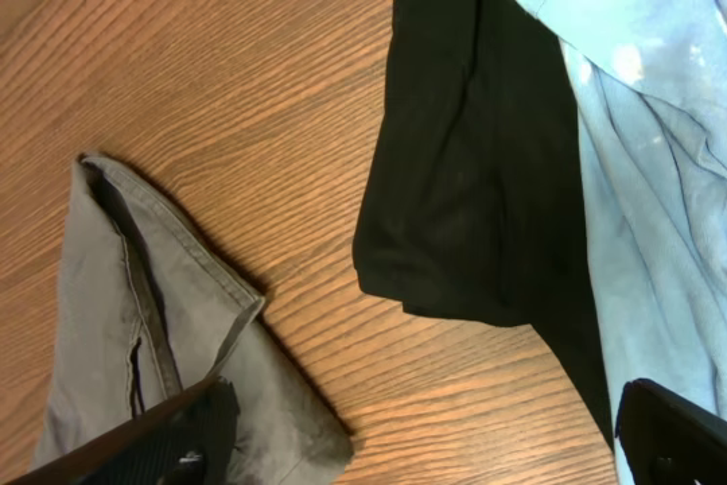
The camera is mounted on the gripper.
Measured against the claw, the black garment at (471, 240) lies right.
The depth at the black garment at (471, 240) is 258 millimetres.
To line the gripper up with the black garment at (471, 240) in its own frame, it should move 25 millimetres right and 36 millimetres down.
